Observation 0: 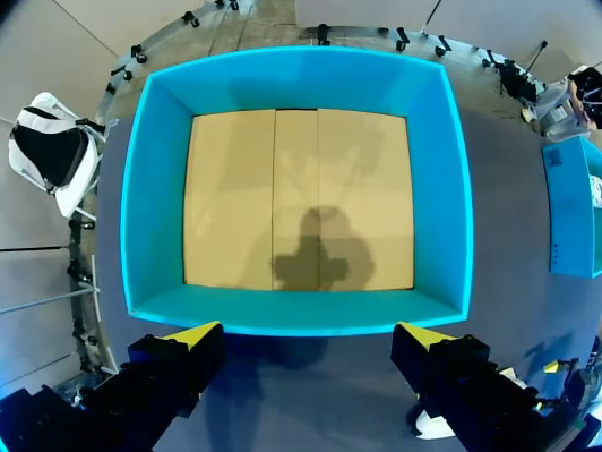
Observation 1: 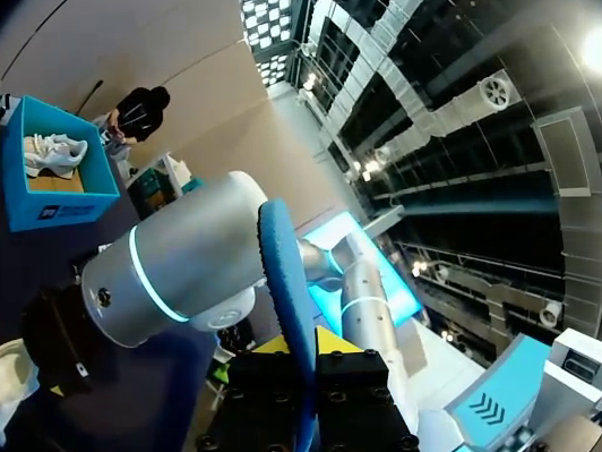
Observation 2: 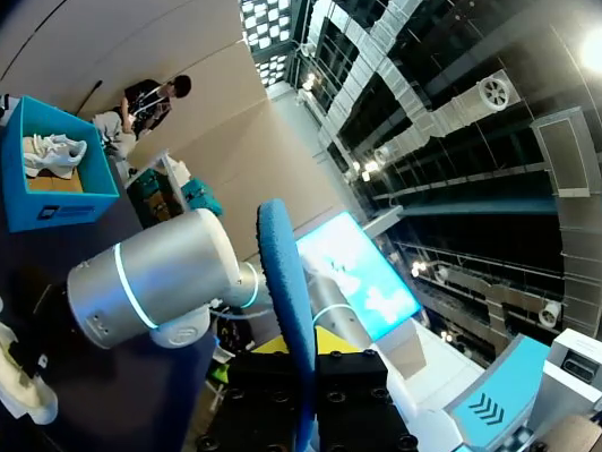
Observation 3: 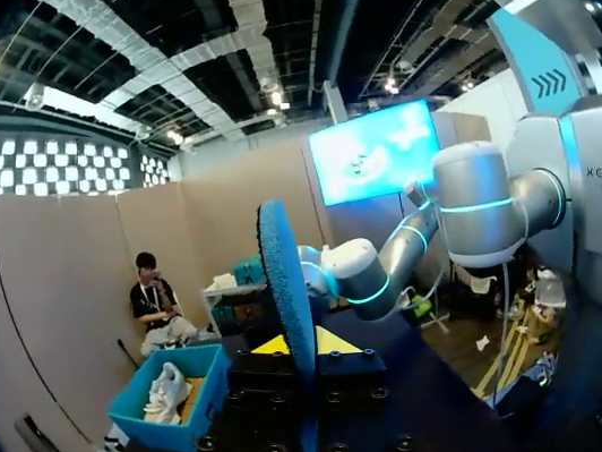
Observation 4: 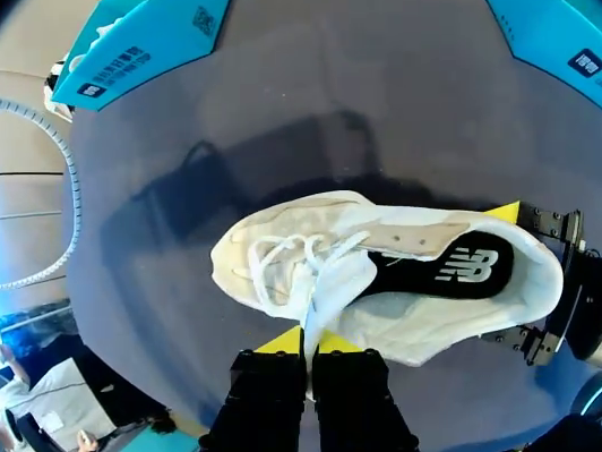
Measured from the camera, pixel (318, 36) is 9 inches away.
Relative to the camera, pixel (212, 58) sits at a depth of 10 inches.
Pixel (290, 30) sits 9 inches from the camera.
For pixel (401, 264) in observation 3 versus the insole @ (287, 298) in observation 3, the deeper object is pixel (401, 264) in observation 3.
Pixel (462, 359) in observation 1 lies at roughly 87 inches from the camera.
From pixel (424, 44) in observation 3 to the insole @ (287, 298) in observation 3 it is 253 inches.
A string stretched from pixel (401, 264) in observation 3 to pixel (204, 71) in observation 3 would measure 219 inches.
